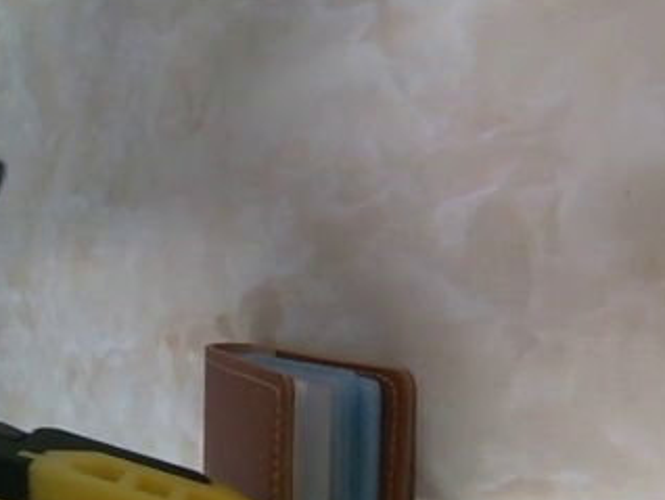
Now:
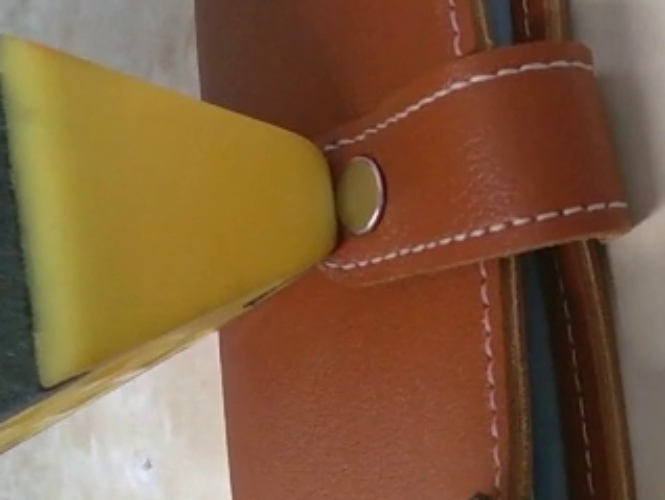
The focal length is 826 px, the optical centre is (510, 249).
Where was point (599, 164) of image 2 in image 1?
out of view
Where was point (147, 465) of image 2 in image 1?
out of view
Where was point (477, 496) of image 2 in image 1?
out of view
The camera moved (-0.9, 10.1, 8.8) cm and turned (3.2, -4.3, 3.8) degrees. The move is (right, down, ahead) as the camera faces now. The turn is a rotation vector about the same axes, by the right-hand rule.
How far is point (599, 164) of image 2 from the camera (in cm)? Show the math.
In image 1: out of view, so can't triangulate
Depth ≈ 8.9 cm
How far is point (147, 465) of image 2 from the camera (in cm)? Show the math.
In image 1: out of view, so can't triangulate
Depth ≈ 20.9 cm
